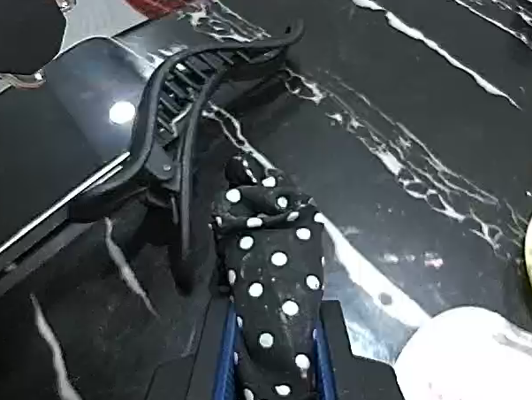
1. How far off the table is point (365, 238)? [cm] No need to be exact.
0 cm
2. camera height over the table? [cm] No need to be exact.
13 cm
